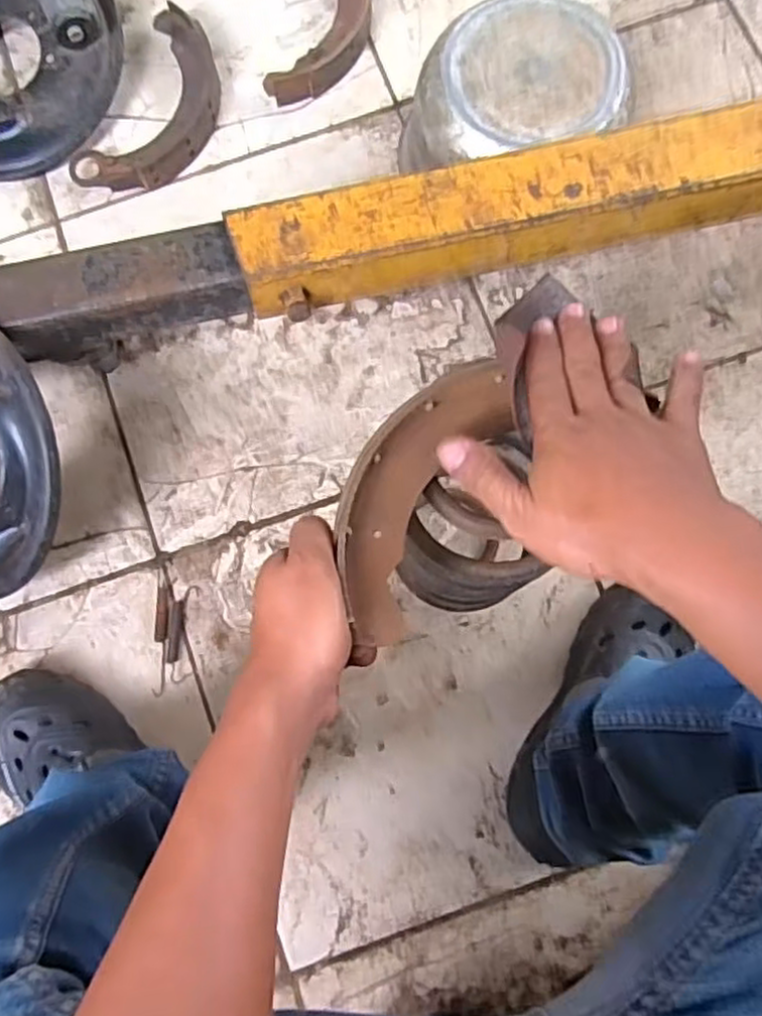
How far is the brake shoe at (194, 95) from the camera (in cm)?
80.5
